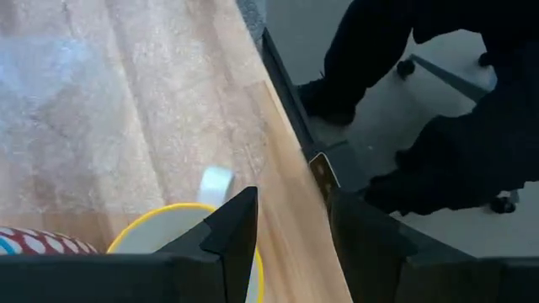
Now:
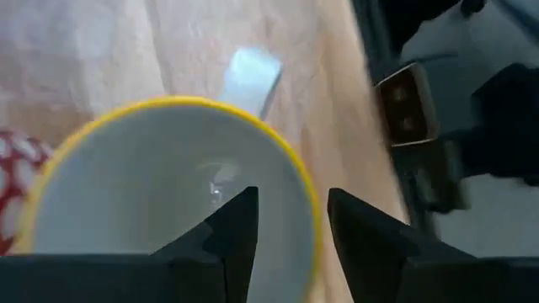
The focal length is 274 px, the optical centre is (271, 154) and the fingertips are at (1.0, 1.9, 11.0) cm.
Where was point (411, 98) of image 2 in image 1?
[329, 171]
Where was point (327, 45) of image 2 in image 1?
[272, 138]
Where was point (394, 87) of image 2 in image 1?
[318, 164]
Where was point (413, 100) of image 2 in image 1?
[329, 172]
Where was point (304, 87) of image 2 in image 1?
[260, 172]
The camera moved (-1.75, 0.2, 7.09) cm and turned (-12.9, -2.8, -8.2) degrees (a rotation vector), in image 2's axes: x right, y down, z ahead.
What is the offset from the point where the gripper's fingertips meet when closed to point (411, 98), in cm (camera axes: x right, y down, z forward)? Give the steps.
Match in image 1: (329, 171)
Lens distortion: small
Without the rotation = (329, 171) rotated by (12.9, 2.8, 8.2) degrees = (345, 118)
Parallax in x = 345 - 411 = -66 px
Pixels from centre = 345 - 271 = 74 px
Depth = (focal length * move right - pixels from centre * move ahead) / parallax = (274 * (-1.75) - 74 * 7.09) / (-66) = (-479.5 - 524.66) / (-66) = -1004.16 / (-66) = 15.2 cm
Right of the camera = (x - centre x) * depth / focal length = (411 - 271) * 15.2 / 274 = 7.8 cm
Down from the camera = (y - centre y) * depth / focal length = (98 - 154) * 15.2 / 274 = -3.1 cm
From the fingertips = (right, down, depth) - fingertips = (7.8, -3.1, 15.2) - (1.0, 1.9, 11.0) = (6.8, -5.0, 4.2) cm
Between the fingers? no
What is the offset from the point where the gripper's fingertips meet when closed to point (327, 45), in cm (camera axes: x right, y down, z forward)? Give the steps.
Match in image 1: (272, 138)
Lens distortion: small
Without the rotation = (272, 138) rotated by (12.9, 2.8, 8.2) degrees = (293, 76)
Parallax in x = 293 - 327 = -34 px
Pixels from centre = 293 - 271 = 22 px
Depth = (focal length * move right - pixels from centre * move ahead) / parallax = (274 * (-1.75) - 22 * 7.09) / (-34) = (-479.5 - 155.98) / (-34) = -635.48 / (-34) = 18.7 cm
Right of the camera = (x - centre x) * depth / focal length = (327 - 271) * 18.7 / 274 = 3.8 cm
Down from the camera = (y - centre y) * depth / focal length = (45 - 154) * 18.7 / 274 = -7.4 cm
From the fingertips = (right, down, depth) - fingertips = (3.8, -7.4, 18.7) - (1.0, 1.9, 11.0) = (2.8, -9.3, 7.7) cm
Between the fingers? no
